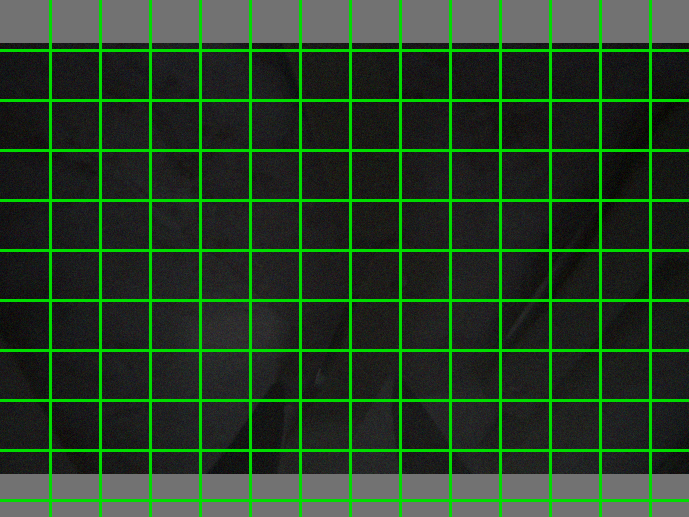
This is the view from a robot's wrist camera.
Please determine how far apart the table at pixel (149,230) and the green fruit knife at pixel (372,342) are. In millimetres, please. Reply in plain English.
Around 78 millimeters, point to point.
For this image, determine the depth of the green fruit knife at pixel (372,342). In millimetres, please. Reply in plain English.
It's roughly 78 millimeters from the lens.
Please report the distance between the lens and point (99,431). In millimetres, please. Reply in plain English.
Roughly 103 millimeters from the viewpoint.
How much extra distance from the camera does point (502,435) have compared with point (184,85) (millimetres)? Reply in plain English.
Just about 33 millimeters.
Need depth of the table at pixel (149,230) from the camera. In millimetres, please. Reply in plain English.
Estimated at 76 millimeters.
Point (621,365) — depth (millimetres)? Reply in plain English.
Approximately 81 millimeters.
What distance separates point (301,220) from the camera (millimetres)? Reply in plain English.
It's about 75 millimeters away.
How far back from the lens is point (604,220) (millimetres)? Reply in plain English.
It's about 68 millimeters away.
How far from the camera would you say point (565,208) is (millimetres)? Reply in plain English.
74 millimeters or so.
